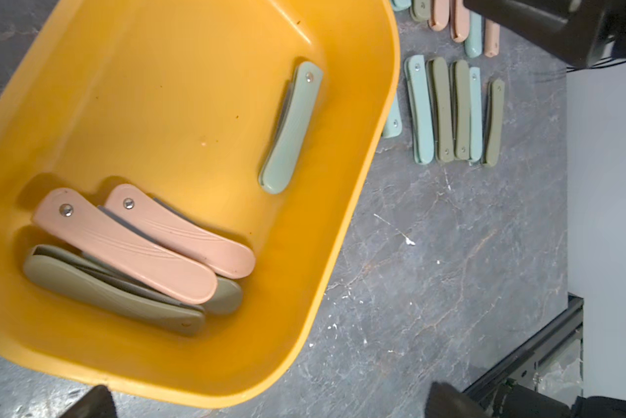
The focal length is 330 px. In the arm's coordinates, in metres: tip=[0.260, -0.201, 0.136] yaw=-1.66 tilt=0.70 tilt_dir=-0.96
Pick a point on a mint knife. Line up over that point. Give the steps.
Mint knife: pixel (290, 127)
Going straight down, the gripper lands at: (164, 301)
Error right in the image ≈ 0.093 m
Error up in the image ≈ 0.101 m
Image right, in the arm's axes = (cos(yaw), sin(yaw)) = (cos(-1.66), sin(-1.66)) = (-0.089, -0.996)
Image up, in the arm's axes = (-sin(yaw), cos(yaw)) = (0.996, -0.089)
Move = error right · image right + error up · image up = 0.093 · (-0.089, -0.996) + 0.101 · (0.996, -0.089) = (0.092, -0.102) m
Goal = tip + move = (0.260, -0.201) + (0.092, -0.102) = (0.352, -0.303) m
Length of the move = √(0.092² + (-0.102)²) = 0.137 m
Lined up before the move (within 0.02 m)? 0.137 ≥ 0.02, so no
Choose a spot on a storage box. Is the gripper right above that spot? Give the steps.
Storage box: pixel (183, 65)
Going straight down, the gripper lands at: (164, 301)
Error right in the image ≈ 0.017 m
Error up in the image ≈ 0.130 m
Image right, in the arm's axes = (cos(yaw), sin(yaw)) = (cos(-1.66), sin(-1.66)) = (-0.089, -0.996)
Image up, in the arm's axes = (-sin(yaw), cos(yaw)) = (0.996, -0.089)
Move = error right · image right + error up · image up = 0.017 · (-0.089, -0.996) + 0.130 · (0.996, -0.089) = (0.128, -0.029) m
Goal = tip + move = (0.260, -0.201) + (0.128, -0.029) = (0.388, -0.230) m
Length of the move = √(0.128² + (-0.029)²) = 0.131 m
Lined up (within 0.02 m)? 0.131 ≥ 0.02, so no
